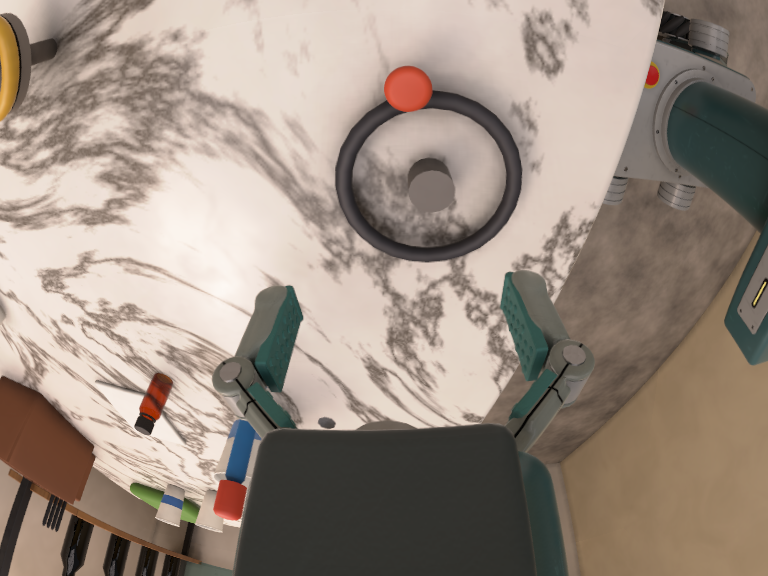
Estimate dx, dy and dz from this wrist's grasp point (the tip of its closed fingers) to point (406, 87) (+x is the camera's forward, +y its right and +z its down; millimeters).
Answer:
(20, 5, -91)

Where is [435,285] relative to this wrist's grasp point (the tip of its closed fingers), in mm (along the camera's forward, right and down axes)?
(141, 33, -4)

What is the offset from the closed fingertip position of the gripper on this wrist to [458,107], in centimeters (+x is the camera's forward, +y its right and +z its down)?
(4.2, 3.3, -9.4)

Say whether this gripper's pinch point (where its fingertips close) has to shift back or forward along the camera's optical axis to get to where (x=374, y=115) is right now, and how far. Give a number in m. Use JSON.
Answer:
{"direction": "forward", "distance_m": 0.047}

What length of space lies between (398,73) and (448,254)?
11.8 centimetres

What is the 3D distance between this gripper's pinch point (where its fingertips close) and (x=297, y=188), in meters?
0.126

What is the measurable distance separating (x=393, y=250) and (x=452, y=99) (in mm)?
99

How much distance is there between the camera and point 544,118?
6.90 inches

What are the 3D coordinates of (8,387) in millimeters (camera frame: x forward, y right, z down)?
(453, -848, 225)

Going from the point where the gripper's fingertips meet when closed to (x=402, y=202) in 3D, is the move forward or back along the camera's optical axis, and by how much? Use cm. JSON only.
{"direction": "forward", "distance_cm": 9.7}

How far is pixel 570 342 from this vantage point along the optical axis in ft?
0.280

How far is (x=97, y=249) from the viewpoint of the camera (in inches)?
9.51

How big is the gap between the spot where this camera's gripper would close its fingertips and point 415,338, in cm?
18.6

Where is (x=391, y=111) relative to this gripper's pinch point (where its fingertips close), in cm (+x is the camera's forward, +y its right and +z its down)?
(4.5, -0.1, -9.1)

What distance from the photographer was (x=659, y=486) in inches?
55.24

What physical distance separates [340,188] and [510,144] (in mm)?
98

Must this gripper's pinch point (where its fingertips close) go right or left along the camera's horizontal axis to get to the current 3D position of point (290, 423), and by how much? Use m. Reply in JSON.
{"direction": "left", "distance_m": 0.028}

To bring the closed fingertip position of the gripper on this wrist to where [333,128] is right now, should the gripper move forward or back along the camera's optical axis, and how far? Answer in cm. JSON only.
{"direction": "forward", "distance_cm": 6.6}

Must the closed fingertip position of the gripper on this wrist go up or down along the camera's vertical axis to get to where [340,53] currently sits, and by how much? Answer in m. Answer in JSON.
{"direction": "up", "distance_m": 0.125}

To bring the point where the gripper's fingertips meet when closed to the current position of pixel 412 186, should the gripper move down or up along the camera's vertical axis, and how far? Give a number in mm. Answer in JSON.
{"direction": "up", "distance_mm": 57}
